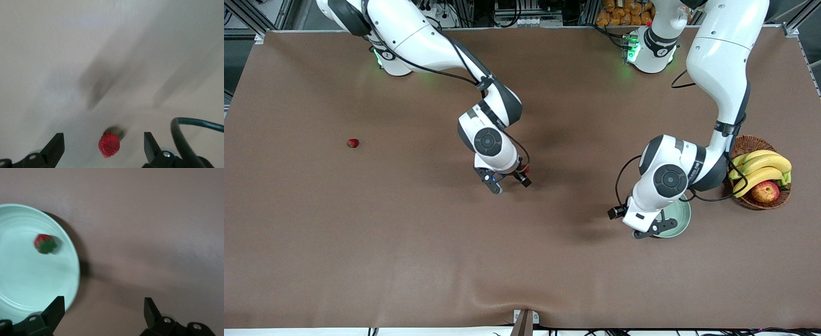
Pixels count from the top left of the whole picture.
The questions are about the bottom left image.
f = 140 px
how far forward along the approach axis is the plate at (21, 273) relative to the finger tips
75 mm
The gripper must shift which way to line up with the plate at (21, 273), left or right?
left
